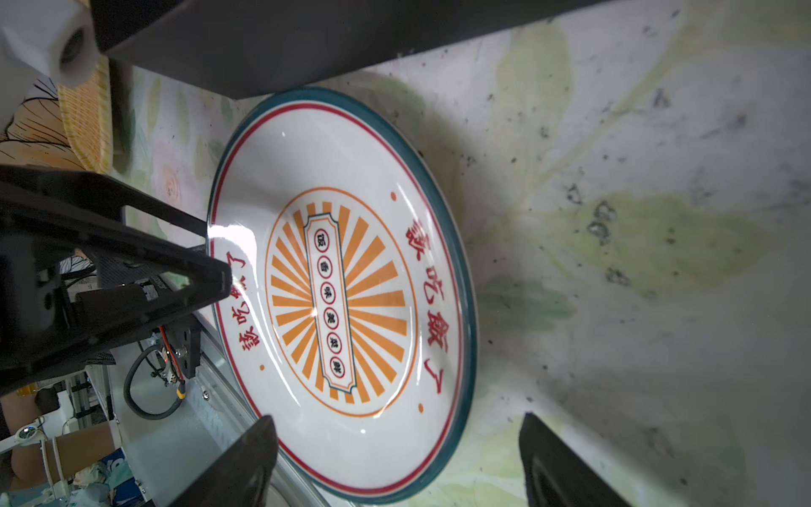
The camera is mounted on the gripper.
Operator: What's the approach distance from the fingertips to the plate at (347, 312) (cm)? A rough figure will do.
Robot: ~7 cm
Operator: If you want to line up with the plate, is it a left or a right move?
Robot: Left
